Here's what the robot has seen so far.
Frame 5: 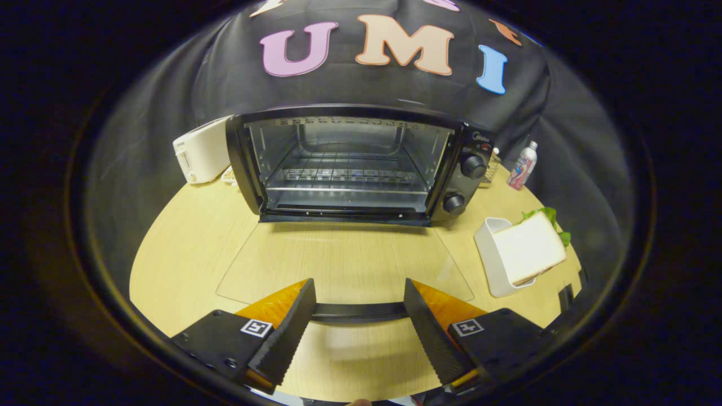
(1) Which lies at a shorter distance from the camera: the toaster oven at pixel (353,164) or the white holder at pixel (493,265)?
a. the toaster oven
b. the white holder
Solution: b
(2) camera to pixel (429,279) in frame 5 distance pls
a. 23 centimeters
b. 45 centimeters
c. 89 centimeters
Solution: a
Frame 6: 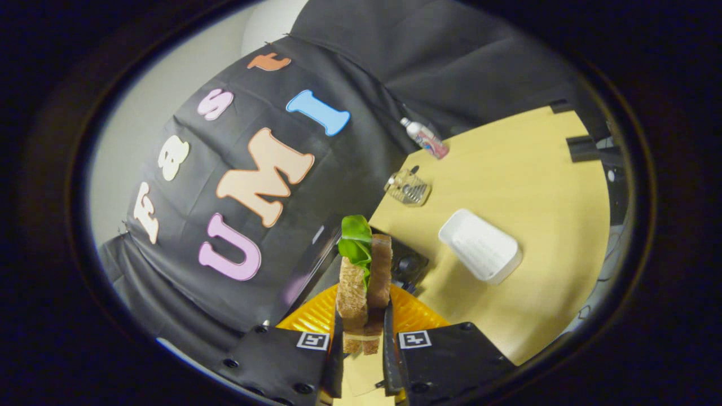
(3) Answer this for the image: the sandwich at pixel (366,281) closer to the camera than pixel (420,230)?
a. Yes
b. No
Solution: a
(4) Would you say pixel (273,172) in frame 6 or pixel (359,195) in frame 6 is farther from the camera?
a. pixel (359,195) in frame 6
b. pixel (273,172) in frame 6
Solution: a
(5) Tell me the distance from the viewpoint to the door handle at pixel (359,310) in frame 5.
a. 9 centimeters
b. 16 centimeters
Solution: b
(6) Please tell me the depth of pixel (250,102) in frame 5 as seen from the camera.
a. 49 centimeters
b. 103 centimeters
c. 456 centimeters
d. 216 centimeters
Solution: a
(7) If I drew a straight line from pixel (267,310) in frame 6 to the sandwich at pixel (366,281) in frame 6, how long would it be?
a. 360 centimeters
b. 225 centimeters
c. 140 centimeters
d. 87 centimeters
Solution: d
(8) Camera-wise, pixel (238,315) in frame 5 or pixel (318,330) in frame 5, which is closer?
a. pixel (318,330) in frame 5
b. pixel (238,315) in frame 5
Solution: b
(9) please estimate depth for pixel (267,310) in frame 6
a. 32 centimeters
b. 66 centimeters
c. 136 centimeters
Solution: b
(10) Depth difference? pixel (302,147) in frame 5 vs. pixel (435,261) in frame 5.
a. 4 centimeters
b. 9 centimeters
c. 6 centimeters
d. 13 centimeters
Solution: d
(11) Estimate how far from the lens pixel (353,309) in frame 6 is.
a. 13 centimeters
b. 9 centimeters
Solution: b
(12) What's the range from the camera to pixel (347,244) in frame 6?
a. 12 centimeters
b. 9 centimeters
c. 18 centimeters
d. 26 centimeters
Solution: a
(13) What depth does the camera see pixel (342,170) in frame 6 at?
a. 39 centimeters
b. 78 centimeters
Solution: b
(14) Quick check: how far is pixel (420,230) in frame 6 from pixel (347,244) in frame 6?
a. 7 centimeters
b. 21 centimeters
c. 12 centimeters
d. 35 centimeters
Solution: d
